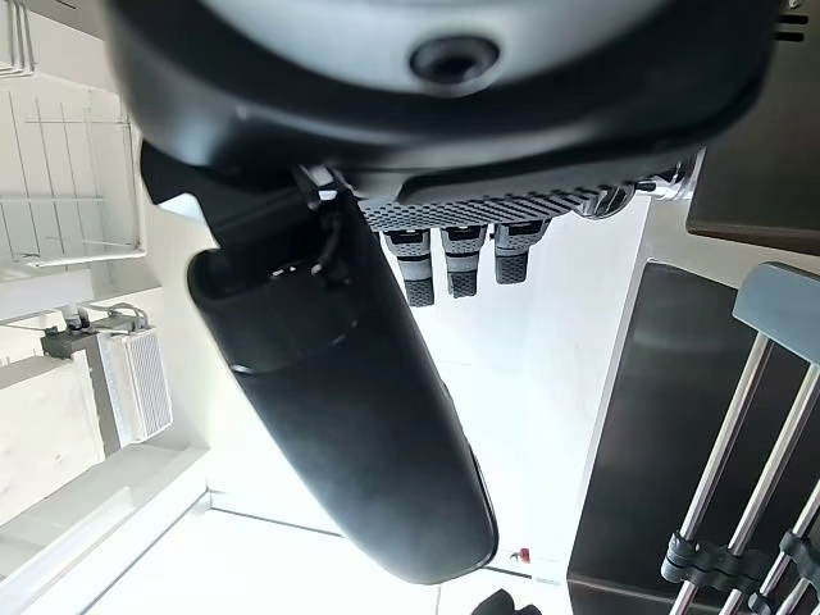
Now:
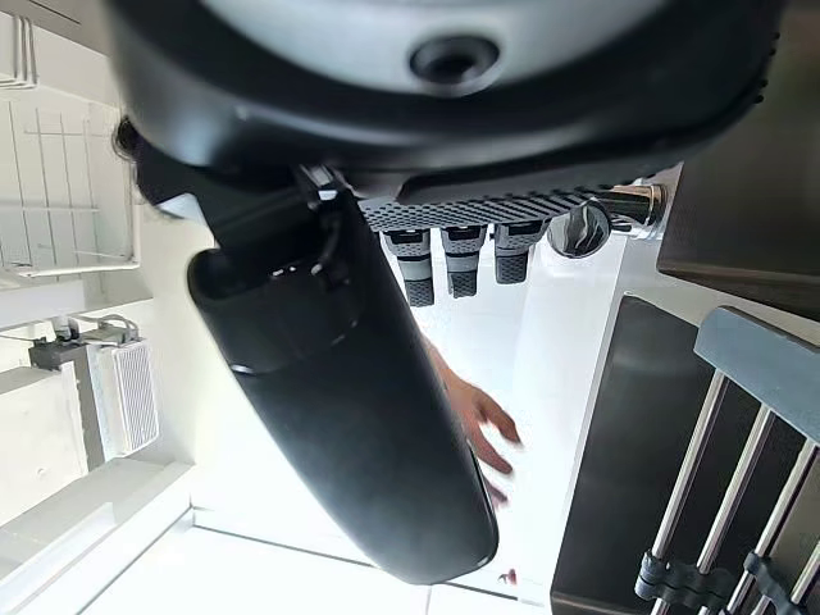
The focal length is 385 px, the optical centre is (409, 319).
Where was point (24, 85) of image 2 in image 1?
[23, 72]
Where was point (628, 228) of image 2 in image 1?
[653, 187]
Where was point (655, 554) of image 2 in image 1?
[684, 535]
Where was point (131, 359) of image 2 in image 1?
[142, 347]
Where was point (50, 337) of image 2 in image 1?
[61, 326]
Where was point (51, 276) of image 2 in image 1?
[60, 265]
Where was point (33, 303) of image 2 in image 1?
[43, 292]
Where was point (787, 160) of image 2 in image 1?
out of view
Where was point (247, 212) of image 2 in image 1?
on the gripper
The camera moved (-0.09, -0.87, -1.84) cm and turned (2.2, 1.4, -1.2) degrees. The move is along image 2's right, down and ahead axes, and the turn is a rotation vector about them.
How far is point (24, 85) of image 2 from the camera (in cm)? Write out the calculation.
In image 1: (23, 72)
Lens distortion: too large to triangulate
Depth ≈ 115.2 cm
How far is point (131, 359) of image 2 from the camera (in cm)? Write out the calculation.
In image 1: (142, 347)
Lens distortion: small
With the camera's turn undone = (142, 347) rotated by (-2.2, -1.4, 1.2) degrees = (126, 357)
Parallax in x = 126 - 131 = -5 px, too small to triangulate
Depth ≈ 128.0 cm
